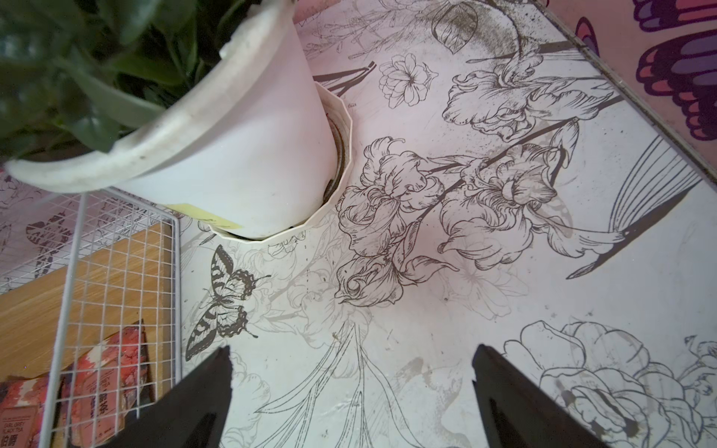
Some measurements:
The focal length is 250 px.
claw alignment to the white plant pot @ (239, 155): 5.8 cm to the left, 5.8 cm up.
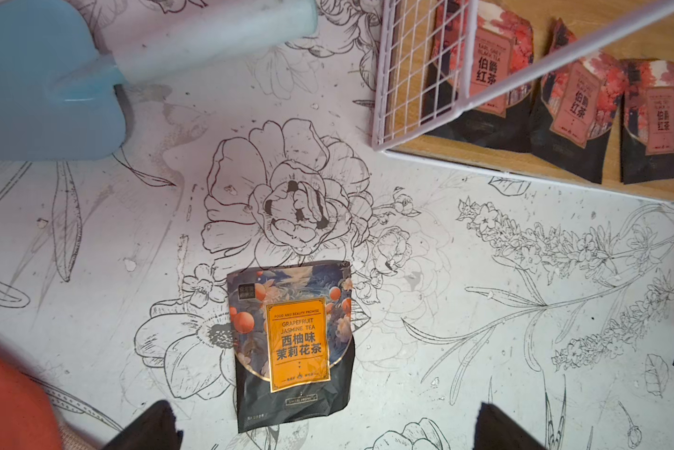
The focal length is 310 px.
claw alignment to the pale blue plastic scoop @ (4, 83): 15.1 cm to the left, 8.4 cm up.
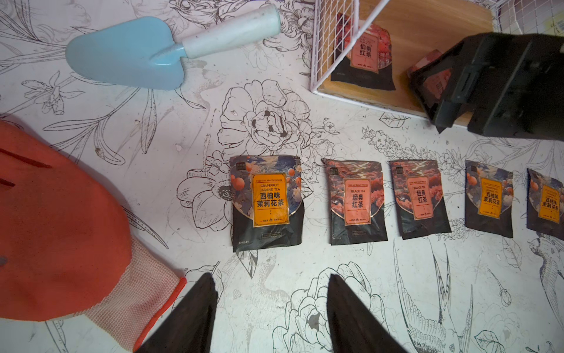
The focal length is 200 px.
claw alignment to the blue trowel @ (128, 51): 13.9 cm to the left, 10.0 cm up.
